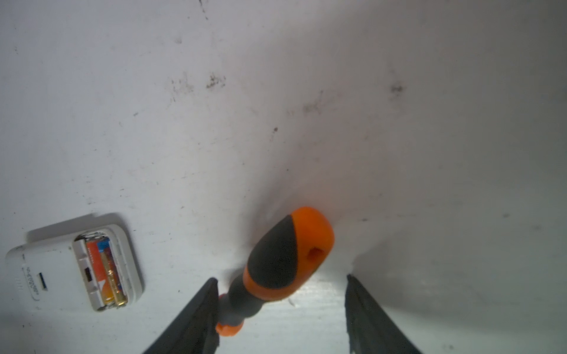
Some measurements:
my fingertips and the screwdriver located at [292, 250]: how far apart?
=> Approximately 0.029 metres.
